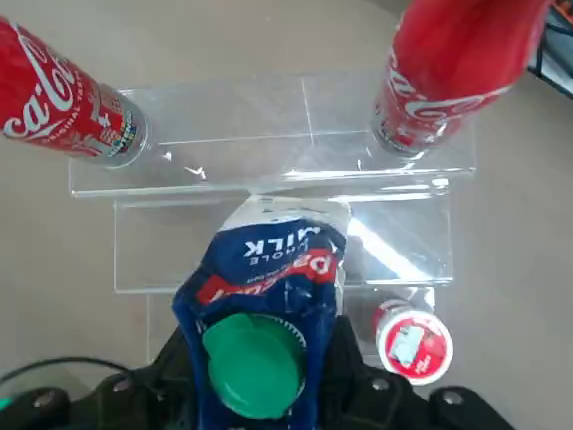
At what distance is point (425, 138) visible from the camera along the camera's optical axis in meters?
0.203

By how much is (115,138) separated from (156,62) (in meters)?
0.234

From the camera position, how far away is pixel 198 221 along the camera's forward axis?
16.65 inches

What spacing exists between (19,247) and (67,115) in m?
0.331

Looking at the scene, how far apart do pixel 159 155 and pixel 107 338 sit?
26.2 cm

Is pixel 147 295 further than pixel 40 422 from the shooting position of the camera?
Yes

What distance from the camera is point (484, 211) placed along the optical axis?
39.0 centimetres

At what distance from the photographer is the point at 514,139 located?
15.34 inches

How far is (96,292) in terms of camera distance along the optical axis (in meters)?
0.434

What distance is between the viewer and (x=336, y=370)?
10.9cm

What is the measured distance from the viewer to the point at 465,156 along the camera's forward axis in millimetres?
253

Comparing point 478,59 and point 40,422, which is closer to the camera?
point 40,422

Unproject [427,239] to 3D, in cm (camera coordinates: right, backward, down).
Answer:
(11.9, -32.4, 2.1)

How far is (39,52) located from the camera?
0.582 feet

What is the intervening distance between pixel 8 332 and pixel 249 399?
1.547ft

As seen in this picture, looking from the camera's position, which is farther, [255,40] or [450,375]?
[255,40]

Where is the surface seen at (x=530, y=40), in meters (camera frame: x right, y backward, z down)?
(0.080, -0.124, -0.057)

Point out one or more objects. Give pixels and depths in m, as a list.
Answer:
- stand [278, 171]: 0.265 m
- green cap [254, 364]: 0.099 m
- small red can [411, 342]: 0.286 m
- carton [267, 307]: 0.103 m
